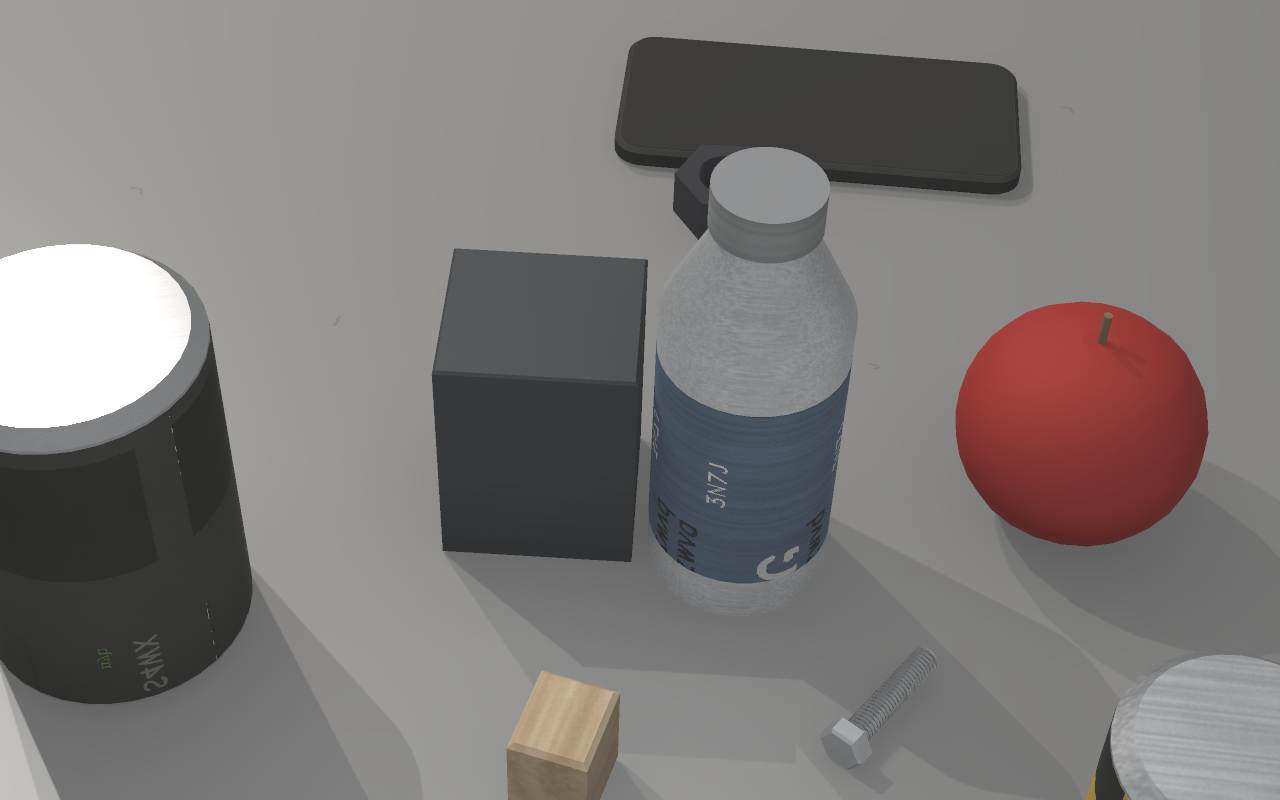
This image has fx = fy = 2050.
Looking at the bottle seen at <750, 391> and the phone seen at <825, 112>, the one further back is the phone.
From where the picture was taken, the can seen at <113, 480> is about 502 millimeters away.
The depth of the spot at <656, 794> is 551 millimeters.
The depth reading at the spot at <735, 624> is 592 millimeters.
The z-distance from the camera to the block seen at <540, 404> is 560 millimeters.
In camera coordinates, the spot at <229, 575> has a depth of 561 millimeters.
